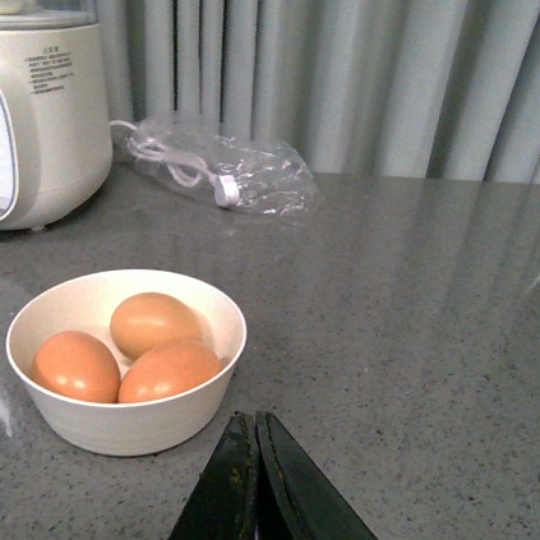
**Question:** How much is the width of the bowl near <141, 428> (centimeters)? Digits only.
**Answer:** 10.8

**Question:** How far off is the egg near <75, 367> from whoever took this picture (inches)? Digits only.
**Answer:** 9.3

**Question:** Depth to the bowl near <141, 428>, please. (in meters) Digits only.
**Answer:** 0.221

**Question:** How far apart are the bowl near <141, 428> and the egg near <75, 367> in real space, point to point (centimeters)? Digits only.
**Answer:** 4.3

